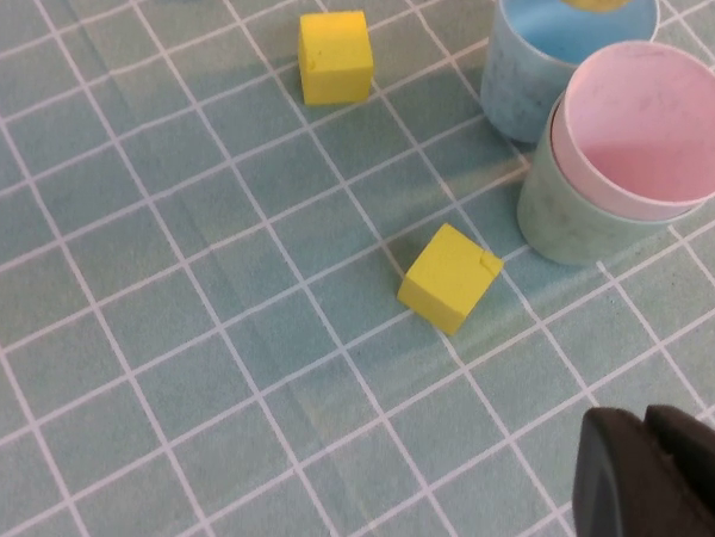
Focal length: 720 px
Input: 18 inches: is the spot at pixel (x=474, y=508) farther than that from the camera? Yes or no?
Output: No
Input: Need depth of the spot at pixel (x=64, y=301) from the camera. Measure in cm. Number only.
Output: 36
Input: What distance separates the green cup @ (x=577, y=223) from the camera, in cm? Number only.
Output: 32
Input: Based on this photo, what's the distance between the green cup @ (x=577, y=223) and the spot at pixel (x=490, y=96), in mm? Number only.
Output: 100
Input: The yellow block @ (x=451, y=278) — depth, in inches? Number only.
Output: 13
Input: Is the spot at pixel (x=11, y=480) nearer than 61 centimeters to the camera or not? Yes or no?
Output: Yes
